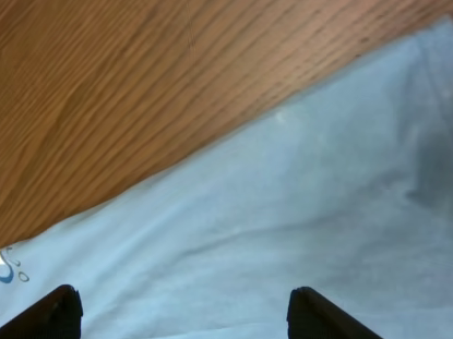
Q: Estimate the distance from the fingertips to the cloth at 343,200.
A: roughly 16.5 centimeters
